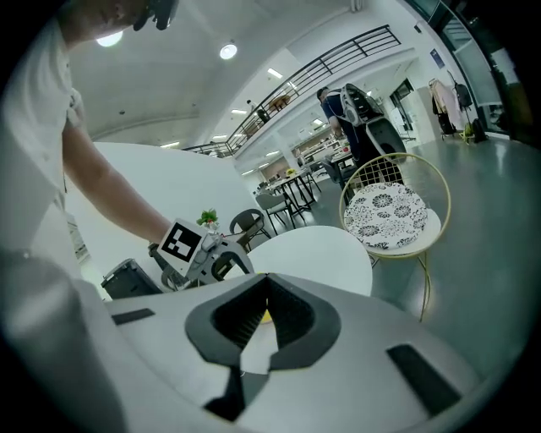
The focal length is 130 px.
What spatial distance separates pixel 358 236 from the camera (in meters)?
0.524

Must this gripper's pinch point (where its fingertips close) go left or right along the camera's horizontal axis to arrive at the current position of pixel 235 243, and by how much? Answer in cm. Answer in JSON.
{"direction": "left", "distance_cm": 6.8}

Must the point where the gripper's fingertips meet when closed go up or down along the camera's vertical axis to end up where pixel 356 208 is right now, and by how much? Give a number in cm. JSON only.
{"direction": "up", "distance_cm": 7.6}

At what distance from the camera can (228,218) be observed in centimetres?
313.7

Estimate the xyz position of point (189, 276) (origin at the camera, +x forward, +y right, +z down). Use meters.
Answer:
(0.197, -0.147, 0.119)

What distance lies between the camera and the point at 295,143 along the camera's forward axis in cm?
462.6

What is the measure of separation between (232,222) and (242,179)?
2228 mm

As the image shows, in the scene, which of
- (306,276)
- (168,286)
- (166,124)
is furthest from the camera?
(166,124)

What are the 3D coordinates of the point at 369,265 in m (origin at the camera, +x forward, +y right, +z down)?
(0.207, 0.202, 0.108)

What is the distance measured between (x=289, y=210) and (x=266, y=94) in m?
5.229

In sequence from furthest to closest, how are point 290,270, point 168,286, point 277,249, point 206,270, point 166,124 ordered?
point 166,124
point 168,286
point 277,249
point 290,270
point 206,270

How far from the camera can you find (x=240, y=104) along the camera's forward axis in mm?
4808

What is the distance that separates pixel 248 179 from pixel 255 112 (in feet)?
9.906

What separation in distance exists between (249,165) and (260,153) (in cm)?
76.6

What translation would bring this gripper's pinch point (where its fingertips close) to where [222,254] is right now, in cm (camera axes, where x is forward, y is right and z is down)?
(14.6, -9.2, 3.5)

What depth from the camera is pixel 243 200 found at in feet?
12.123

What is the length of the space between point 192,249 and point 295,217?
98.78 inches

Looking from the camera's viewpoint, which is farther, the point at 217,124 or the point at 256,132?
the point at 217,124

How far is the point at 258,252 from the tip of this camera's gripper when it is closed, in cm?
47.2

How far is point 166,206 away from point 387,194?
10.025 ft

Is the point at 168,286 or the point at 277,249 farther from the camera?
the point at 168,286

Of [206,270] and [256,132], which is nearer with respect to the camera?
[206,270]

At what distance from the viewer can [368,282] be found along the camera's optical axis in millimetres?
180

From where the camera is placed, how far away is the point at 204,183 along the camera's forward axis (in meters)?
2.862

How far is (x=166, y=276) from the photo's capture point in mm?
1148

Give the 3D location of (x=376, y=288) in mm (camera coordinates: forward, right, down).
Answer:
(681, 779, 556)

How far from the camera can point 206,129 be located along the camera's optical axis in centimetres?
540.8
